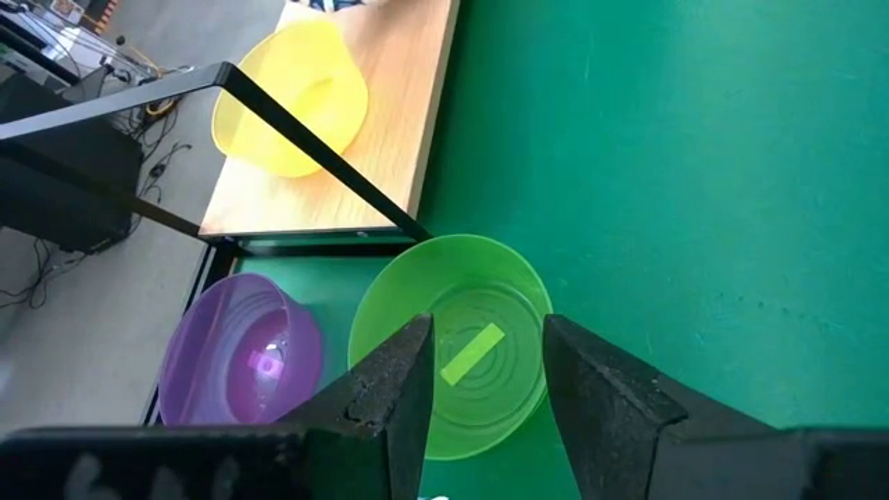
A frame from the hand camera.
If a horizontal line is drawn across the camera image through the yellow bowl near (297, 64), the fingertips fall below it.
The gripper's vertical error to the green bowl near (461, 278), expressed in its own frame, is 6 cm down.
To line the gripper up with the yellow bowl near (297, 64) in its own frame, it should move 13 cm left and 8 cm up.
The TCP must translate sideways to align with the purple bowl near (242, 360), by 17 cm left.
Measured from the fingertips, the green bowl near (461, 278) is 18 cm away.
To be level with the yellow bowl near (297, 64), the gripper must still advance 29 cm.
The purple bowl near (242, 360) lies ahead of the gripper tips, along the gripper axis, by 20 cm.
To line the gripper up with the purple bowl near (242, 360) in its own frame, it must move 14 cm down.
